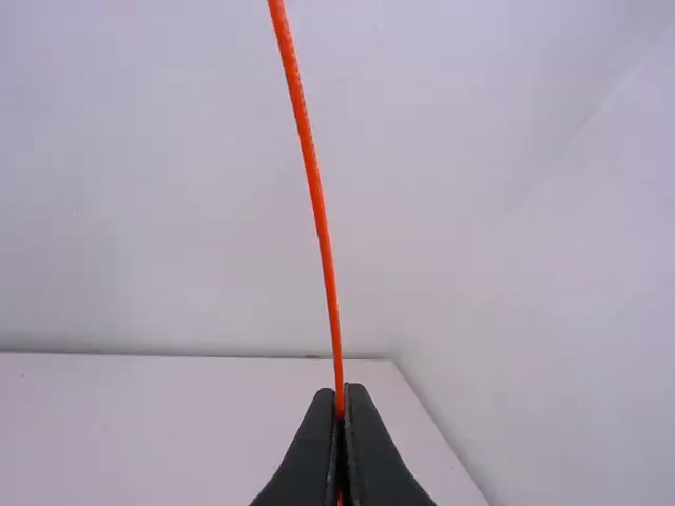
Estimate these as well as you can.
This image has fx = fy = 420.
Question: Which is farther from the spot the photo was taken from, the spot at column 113, row 255 or the spot at column 358, row 218?
Answer: The spot at column 358, row 218

Question: Relative to the camera, is the spot at column 40, row 403 nearer than the spot at column 117, row 354? Yes or no?
Answer: Yes

Question: Estimate how far from the lens the spot at column 589, row 439 is. Measure in cm.
Answer: About 65.0 centimetres

Question: What's the camera depth reading for the spot at column 609, row 354, in cm?
Answer: About 65.0 centimetres

Question: what depth is the spot at column 386, row 316 at
Measure in cm.
Answer: About 84.8 centimetres

Question: What distance is there between the spot at column 609, row 354 and the spot at column 358, row 218, in cm?
Answer: About 45.3 centimetres

